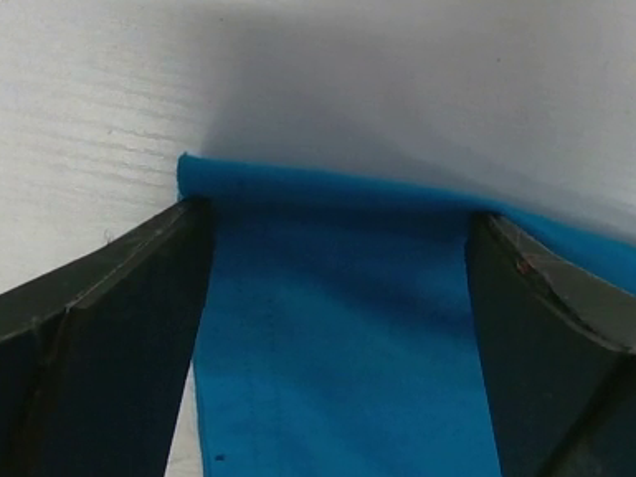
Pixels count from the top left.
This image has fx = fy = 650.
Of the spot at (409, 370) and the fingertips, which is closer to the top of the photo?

the fingertips

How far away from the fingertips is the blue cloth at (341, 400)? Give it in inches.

around 2.3 in

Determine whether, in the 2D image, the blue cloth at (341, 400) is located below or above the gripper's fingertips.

below

